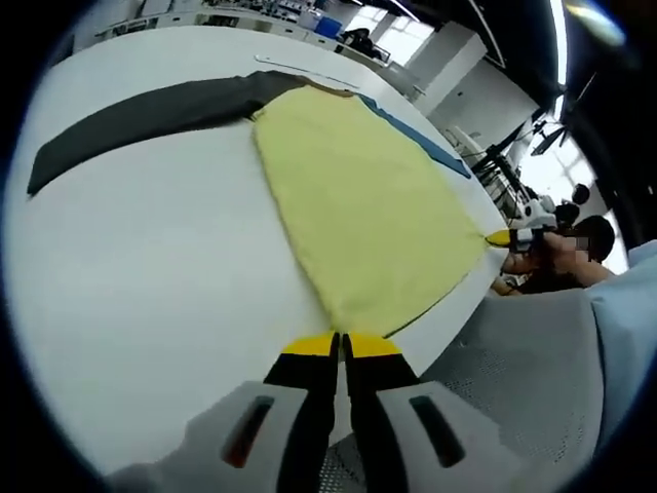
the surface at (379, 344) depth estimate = 95 mm
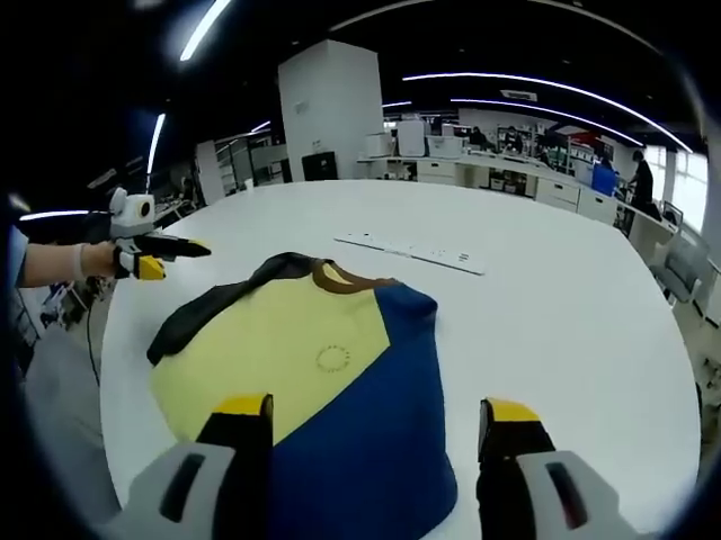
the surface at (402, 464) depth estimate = 122 mm
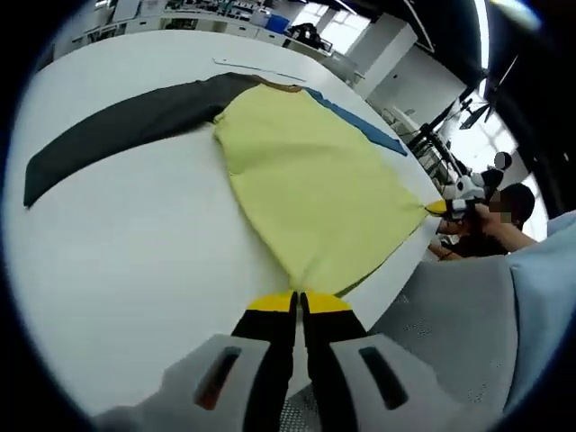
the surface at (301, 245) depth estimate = 161 mm
